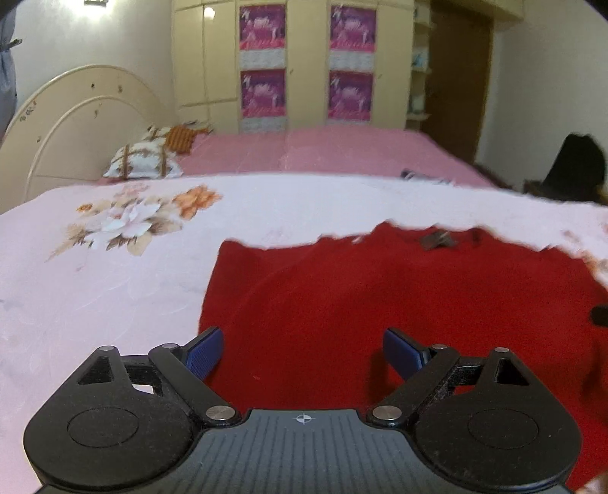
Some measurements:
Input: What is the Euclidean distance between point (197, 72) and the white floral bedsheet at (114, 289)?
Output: Somewhere around 2484 millimeters.
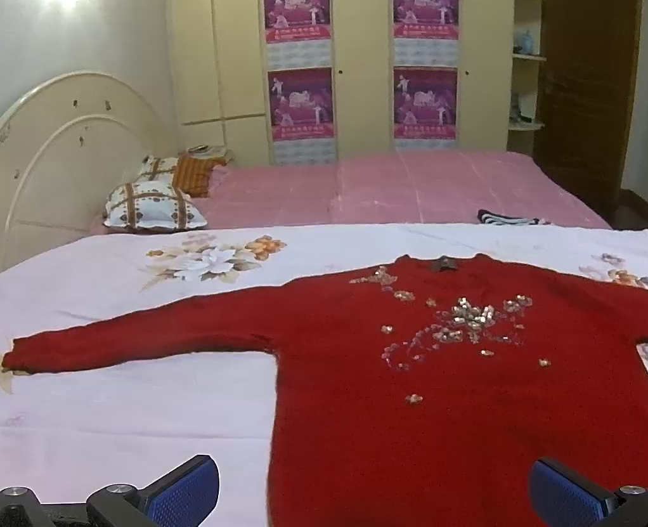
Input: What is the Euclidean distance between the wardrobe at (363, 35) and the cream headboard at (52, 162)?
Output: Somewhere around 1888 millimeters.
